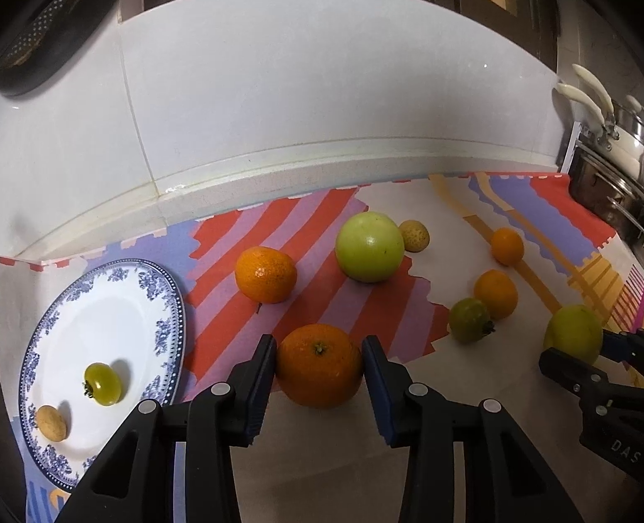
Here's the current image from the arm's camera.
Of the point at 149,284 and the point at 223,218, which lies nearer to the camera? point at 149,284
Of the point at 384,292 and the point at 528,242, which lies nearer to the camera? point at 384,292
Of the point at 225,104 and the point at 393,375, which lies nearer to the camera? point at 393,375
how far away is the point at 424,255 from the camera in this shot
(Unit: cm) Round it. 20
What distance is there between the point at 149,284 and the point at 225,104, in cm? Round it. 17
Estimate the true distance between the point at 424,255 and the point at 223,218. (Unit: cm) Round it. 19
